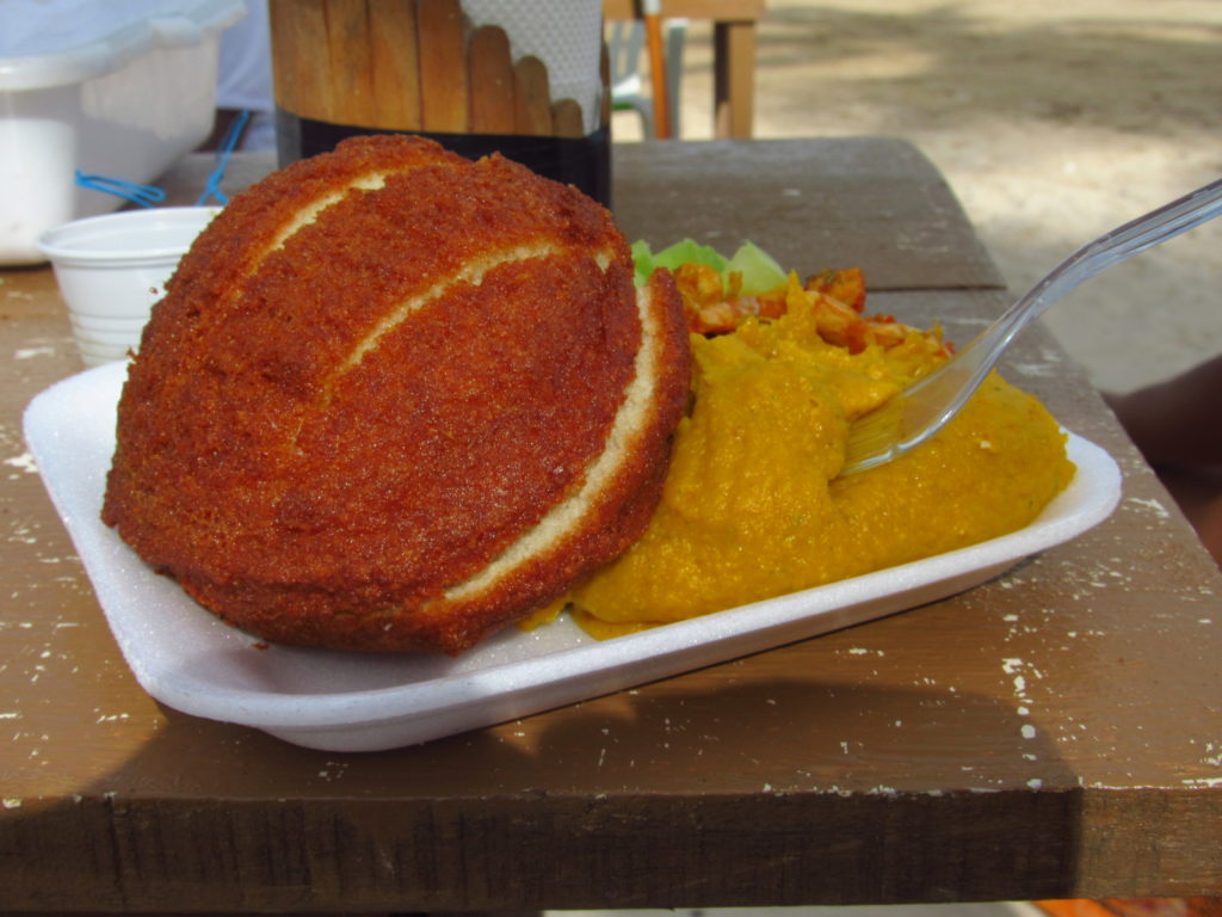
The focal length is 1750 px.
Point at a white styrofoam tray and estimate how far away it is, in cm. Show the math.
Position in the image: (494, 664)
Edges: (105, 613), (1103, 517)
Span in pixels = sqrt((1103 - 105)**2 + (613 - 517)**2) = 1003 px
Physical span ~ 17.7 cm
Depth = focal length * physical span / span in pixels = 1750 * 17.7 / 1003 = 30.9 cm
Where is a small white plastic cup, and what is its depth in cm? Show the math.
Position in the image: (117, 272)
Edges: (73, 332), (168, 207)
Span in pixels = sqrt((168 - 73)**2 + (332 - 207)**2) = 157 px
Physical span ~ 3.8 cm
Depth = focal length * physical span / span in pixels = 1750 * 3.8 / 157 = 42.4 cm
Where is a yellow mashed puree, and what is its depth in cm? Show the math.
Position in the image: (796, 492)
Edges: (568, 598), (1045, 411)
Span in pixels = sqrt((1045 - 568)**2 + (598 - 411)**2) = 512 px
Physical span ~ 9.6 cm
Depth = focal length * physical span / span in pixels = 1750 * 9.6 / 512 = 32.8 cm
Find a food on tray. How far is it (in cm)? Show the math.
Position in the image: (396, 401)
Edges: (103, 514), (679, 303)
Span in pixels = sqrt((679 - 103)**2 + (514 - 303)**2) = 613 px
Physical span ~ 10.9 cm
Depth = focal length * physical span / span in pixels = 1750 * 10.9 / 613 = 31.1 cm
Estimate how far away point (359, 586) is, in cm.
29.8
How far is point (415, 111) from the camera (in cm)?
42.0
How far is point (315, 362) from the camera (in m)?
0.305
